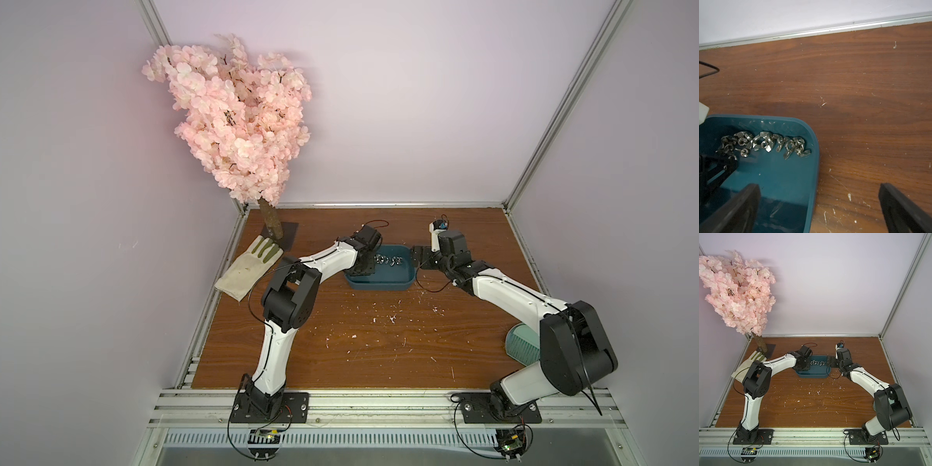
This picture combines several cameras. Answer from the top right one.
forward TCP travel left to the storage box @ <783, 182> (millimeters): 93
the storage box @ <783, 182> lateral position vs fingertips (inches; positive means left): 2.1
